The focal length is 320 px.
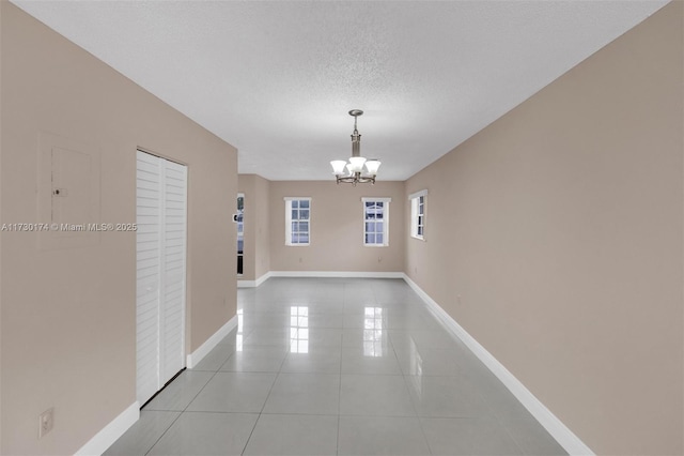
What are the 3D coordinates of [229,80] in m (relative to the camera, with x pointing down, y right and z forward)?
(-1.03, -0.79, 2.25)

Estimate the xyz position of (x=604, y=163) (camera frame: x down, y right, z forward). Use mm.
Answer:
(-359, 1455, 1789)

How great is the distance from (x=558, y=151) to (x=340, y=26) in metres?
1.66

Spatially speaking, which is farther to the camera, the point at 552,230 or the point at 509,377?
the point at 509,377

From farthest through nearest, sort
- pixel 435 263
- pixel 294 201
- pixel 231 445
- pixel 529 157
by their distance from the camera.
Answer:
pixel 294 201, pixel 435 263, pixel 529 157, pixel 231 445

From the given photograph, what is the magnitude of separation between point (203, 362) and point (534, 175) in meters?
3.52

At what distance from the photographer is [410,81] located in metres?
2.27

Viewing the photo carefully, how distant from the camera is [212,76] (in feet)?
7.18

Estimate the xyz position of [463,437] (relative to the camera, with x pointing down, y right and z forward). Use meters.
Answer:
(1.42, 0.83, 2.20)

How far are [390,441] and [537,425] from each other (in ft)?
3.60

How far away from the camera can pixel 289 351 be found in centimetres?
360

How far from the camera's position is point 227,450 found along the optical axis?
2.06 meters

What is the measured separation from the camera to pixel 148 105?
8.14 ft

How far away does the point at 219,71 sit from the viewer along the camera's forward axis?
6.93 feet

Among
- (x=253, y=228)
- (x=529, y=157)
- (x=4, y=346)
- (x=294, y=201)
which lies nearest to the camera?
(x=4, y=346)

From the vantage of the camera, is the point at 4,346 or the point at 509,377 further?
the point at 509,377

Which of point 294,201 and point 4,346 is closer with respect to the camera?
point 4,346

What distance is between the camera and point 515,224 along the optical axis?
2.77 metres

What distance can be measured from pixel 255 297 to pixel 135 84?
448cm

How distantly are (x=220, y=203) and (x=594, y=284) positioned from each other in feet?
11.6

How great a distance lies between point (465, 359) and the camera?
3.45m

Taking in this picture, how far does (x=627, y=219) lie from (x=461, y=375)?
207cm

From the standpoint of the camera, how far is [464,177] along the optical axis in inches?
158
